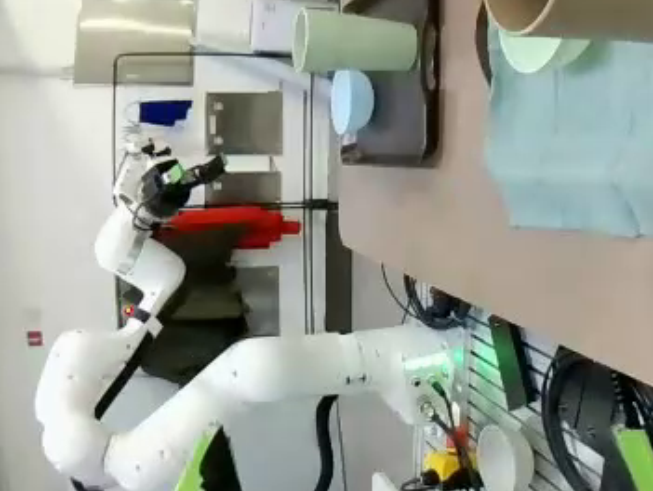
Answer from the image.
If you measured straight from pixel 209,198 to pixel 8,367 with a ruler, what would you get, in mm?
Approximately 1856 mm.
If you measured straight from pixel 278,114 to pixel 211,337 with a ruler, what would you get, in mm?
Approximately 1579 mm.
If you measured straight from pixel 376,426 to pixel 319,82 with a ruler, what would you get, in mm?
Approximately 2366 mm.
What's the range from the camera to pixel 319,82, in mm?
Close to 4654 mm.
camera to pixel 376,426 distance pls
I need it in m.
Estimated at 3.968 m.
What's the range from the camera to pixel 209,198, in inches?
180.0 in.
